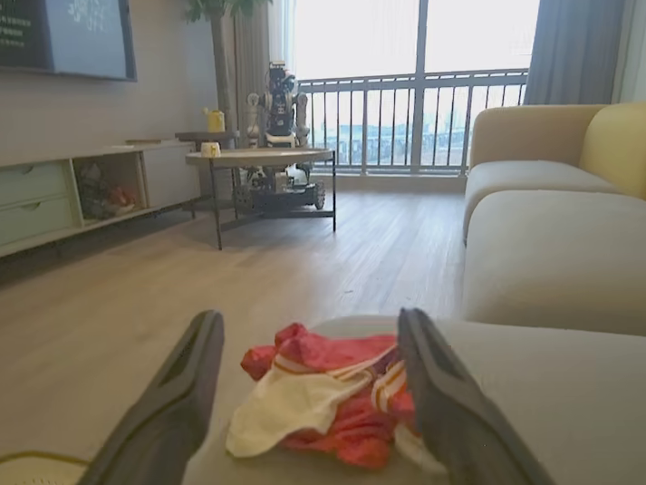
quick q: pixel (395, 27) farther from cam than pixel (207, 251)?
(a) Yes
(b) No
(a) Yes
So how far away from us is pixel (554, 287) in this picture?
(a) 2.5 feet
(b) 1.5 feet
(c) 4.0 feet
(a) 2.5 feet
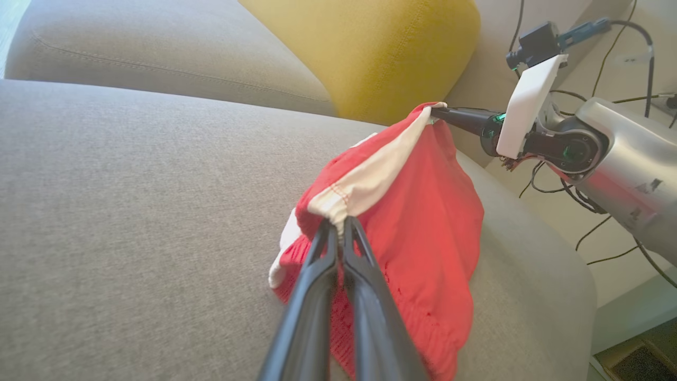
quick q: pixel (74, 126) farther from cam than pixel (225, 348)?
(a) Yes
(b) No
(a) Yes
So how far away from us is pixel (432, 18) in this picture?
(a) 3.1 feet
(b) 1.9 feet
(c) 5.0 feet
(b) 1.9 feet
